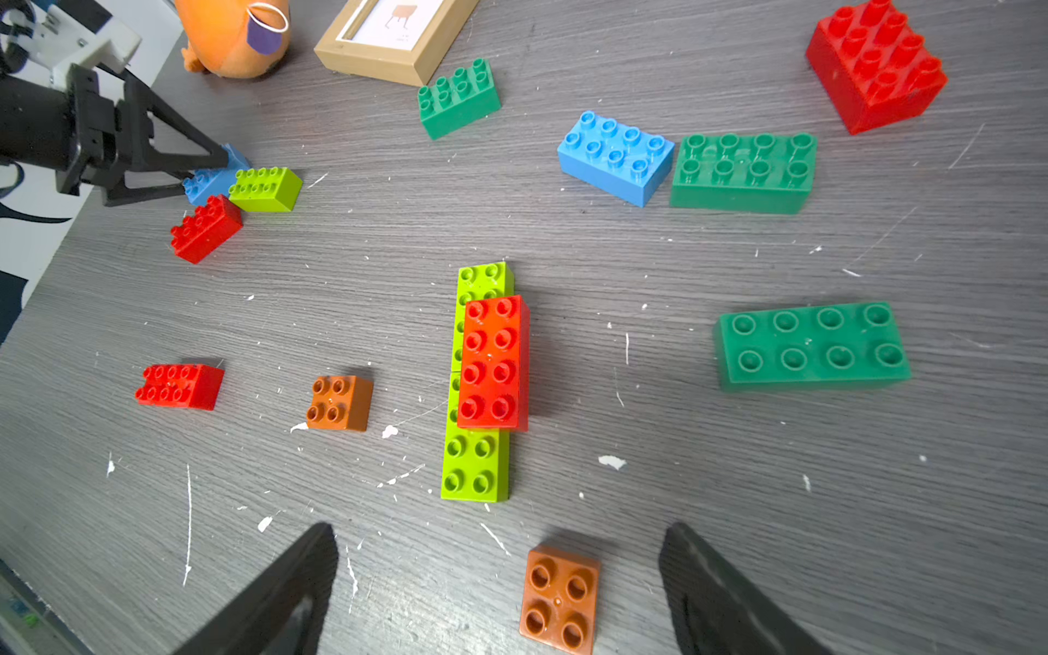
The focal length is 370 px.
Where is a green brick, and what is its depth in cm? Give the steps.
Location: (835, 346)
Opposite edges: (809, 307), (814, 388)
Span in pixels = sqrt((814 - 809)^2 + (388 - 307)^2) = 81 px
True span: about 3.3 cm
Distance from the camera = focal length * true span / span in pixels = 370 * 3.3 / 81 = 15.1 cm
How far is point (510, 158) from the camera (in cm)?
27.6
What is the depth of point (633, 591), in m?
0.168
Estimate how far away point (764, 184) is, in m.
0.188
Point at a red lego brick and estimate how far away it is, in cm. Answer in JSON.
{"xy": [882, 78], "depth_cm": 17.8}
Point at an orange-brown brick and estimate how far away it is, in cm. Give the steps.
Location: (340, 408)
Opposite edges: (313, 401), (369, 404)
Span in pixels = sqrt((369 - 313)^2 + (404 - 401)^2) = 56 px
True span: about 3.7 cm
Distance from the camera = focal length * true span / span in pixels = 370 * 3.7 / 56 = 24.4 cm
